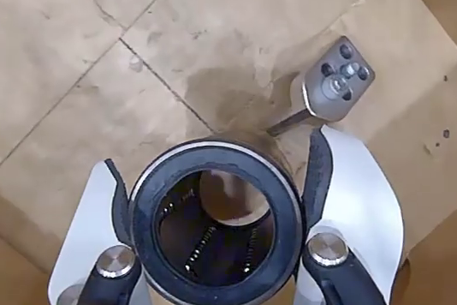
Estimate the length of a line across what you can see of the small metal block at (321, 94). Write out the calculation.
Actual size ≈ 5.3 cm
Edges: (276, 136), (363, 58)
Apparent size = √((363 - 276)² + (136 - 58)²) = 117 px
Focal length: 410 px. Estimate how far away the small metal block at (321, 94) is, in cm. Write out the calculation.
Distance = focal length · actual size / apparent size = 410 · 5.3 / 117 = 18.6 cm
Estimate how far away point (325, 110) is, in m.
0.170
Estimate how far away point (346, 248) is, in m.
0.089
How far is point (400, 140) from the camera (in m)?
0.205
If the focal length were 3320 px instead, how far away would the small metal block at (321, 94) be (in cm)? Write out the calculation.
Distance = focal length · actual size / apparent size = 3320 · 5.3 / 117 = 150.4 cm
